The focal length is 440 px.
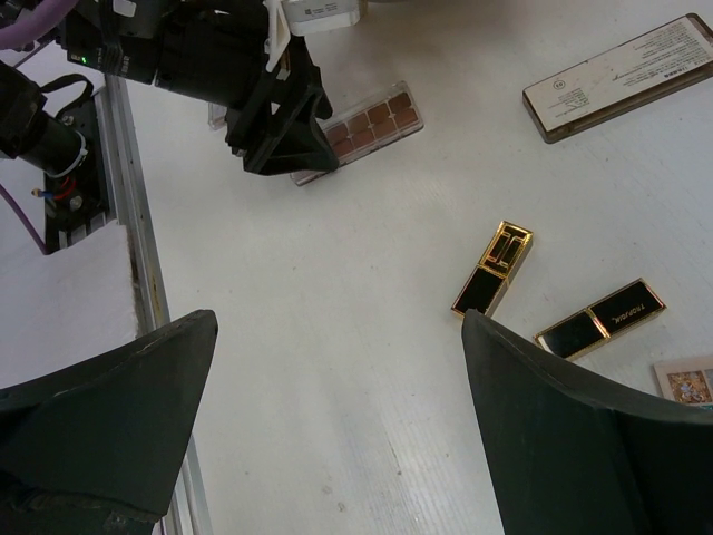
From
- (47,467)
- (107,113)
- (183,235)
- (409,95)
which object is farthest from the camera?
(107,113)

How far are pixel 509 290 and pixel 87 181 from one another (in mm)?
501

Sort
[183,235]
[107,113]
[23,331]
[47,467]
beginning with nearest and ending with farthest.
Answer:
[47,467], [183,235], [23,331], [107,113]

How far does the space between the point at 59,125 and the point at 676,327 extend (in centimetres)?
63.8

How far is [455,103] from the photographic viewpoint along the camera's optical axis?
37.9 centimetres

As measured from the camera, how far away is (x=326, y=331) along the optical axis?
0.350 meters

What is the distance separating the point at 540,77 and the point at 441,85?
0.083m

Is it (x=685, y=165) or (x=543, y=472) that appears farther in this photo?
(x=685, y=165)

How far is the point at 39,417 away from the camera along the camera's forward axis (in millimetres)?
67

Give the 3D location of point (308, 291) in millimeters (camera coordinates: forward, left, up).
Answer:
(369, 41, -15)

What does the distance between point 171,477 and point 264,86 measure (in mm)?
250

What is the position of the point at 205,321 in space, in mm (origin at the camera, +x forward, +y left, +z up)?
(143, 50, -16)

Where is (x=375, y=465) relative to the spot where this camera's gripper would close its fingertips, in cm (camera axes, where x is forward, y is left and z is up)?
(15.3, -2.0, -11.6)

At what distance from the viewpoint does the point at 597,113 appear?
1.050 feet

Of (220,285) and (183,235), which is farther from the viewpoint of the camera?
(183,235)

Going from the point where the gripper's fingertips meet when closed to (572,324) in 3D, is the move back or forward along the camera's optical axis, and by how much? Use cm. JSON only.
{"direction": "forward", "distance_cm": 11.8}

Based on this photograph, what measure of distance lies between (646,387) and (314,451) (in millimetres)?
224

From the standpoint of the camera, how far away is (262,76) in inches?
11.18

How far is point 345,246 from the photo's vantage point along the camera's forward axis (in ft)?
1.215

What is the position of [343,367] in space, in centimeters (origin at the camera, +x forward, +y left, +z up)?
(33.5, 1.0, -7.1)

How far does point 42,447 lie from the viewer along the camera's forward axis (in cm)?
6.8

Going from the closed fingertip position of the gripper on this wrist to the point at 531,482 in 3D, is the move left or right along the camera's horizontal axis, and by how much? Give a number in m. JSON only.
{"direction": "right", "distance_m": 0.044}

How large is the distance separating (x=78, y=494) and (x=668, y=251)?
0.329 meters

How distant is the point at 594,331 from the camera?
10.31 inches

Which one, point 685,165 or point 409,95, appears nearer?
point 685,165

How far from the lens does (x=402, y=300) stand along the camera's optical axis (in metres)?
0.336

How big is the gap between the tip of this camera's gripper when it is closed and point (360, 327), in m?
0.193
